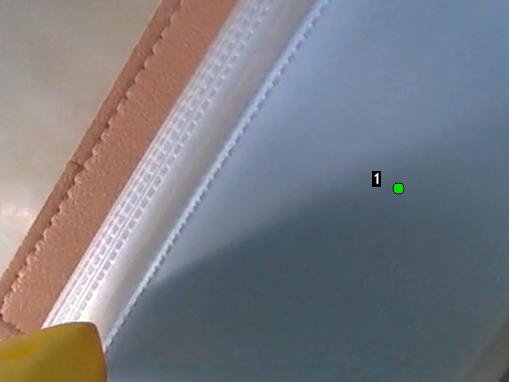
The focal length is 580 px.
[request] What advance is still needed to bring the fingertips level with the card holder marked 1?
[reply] approx. 0.01 m
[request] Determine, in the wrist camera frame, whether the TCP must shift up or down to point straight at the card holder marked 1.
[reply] up
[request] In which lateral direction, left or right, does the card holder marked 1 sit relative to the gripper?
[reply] right
